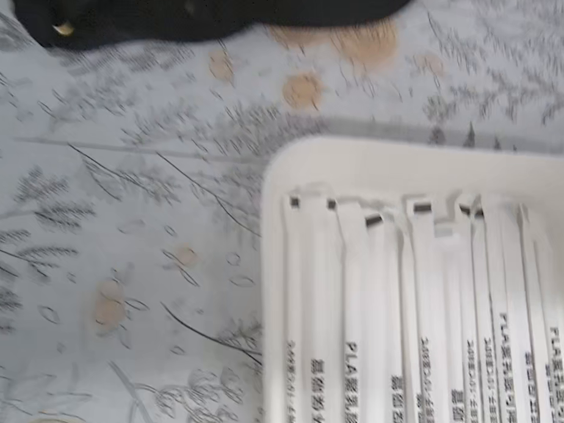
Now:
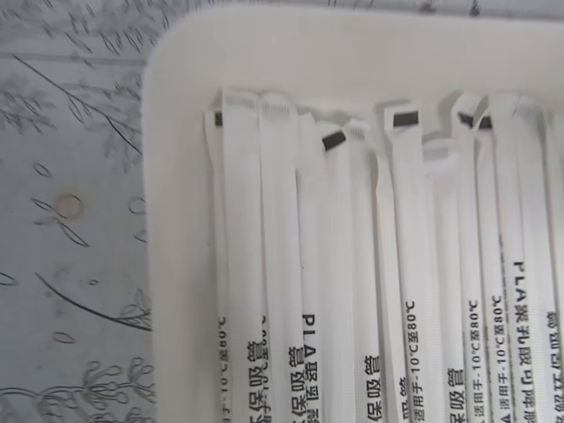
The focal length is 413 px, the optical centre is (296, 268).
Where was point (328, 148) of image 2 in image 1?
[369, 226]
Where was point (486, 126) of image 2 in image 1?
[479, 215]
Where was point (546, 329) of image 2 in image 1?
[524, 366]
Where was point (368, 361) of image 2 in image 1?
[394, 380]
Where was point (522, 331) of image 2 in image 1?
[506, 366]
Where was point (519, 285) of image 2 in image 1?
[503, 331]
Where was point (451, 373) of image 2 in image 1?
[454, 394]
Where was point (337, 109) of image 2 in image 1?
[376, 198]
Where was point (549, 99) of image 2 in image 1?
[524, 199]
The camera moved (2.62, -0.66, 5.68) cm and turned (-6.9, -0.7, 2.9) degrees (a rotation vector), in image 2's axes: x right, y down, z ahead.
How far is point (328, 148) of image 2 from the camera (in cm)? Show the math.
Same point in image 1: (369, 226)
Lens distortion: small, but non-square pixels can throw off triangulation
Depth ≈ 14.7 cm
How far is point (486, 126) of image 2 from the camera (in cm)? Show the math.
Same point in image 1: (479, 215)
Lens distortion: small, but non-square pixels can throw off triangulation
Depth ≈ 16.0 cm
